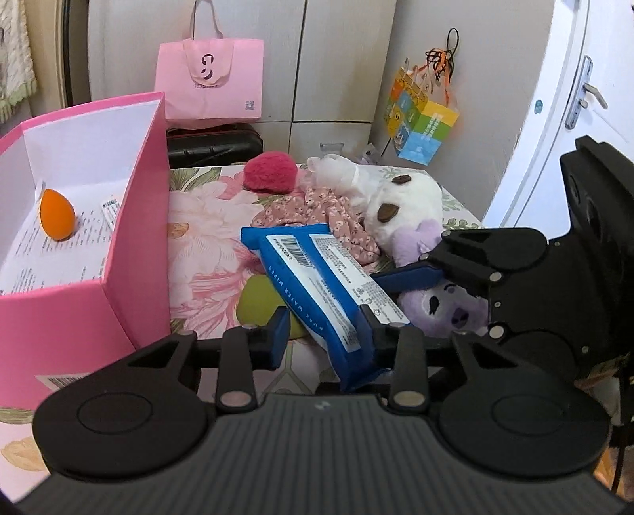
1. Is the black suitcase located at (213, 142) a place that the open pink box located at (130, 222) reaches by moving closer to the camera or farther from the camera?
farther
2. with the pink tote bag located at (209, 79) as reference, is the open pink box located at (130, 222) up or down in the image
down
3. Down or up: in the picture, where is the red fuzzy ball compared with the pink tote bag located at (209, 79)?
down
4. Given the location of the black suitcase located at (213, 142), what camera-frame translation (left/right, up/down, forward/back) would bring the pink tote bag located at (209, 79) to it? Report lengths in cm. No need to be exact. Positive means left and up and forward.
-1, -18, 6
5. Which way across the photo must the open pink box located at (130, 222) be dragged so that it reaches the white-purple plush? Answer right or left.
right
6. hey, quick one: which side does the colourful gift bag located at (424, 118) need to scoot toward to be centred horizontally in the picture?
left
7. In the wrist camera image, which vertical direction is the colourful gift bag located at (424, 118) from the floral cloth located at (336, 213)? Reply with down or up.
up
